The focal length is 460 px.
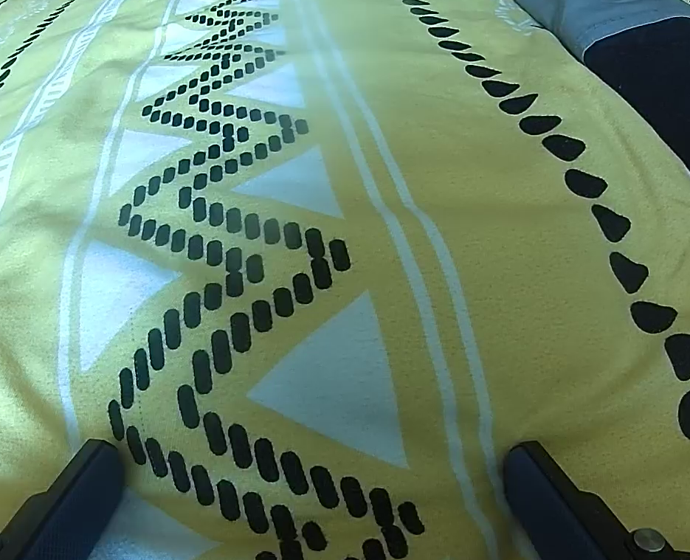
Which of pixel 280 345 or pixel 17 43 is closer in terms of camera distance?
pixel 280 345

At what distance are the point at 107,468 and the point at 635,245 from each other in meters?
0.170

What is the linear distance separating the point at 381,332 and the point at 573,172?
0.329 feet

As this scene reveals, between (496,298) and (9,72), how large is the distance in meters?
0.412

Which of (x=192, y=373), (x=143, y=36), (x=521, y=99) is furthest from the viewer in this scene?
(x=143, y=36)

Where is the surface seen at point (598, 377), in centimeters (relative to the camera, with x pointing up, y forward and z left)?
(-2.5, 10.5, -6.8)

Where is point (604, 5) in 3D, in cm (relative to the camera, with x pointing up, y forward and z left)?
(17.6, 20.9, -16.5)

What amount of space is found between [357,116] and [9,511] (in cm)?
18.2

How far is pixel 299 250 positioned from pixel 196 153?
68mm

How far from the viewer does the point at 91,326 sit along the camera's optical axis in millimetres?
117

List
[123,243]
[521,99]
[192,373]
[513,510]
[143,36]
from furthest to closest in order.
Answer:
[143,36] > [521,99] > [123,243] > [192,373] > [513,510]

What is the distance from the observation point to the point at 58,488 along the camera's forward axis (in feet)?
0.241

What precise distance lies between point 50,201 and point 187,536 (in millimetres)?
143

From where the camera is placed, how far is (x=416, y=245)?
13.3 cm

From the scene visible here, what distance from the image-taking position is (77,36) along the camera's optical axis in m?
0.294

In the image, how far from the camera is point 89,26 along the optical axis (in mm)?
308

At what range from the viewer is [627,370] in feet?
0.345

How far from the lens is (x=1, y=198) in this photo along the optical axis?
160 millimetres

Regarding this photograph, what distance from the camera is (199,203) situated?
0.144m

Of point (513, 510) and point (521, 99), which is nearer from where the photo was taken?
point (513, 510)

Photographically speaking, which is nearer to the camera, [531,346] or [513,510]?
[513,510]

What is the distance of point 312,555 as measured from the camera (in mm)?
84

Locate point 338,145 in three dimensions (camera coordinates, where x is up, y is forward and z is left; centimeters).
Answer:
(5.0, 16.2, 0.2)
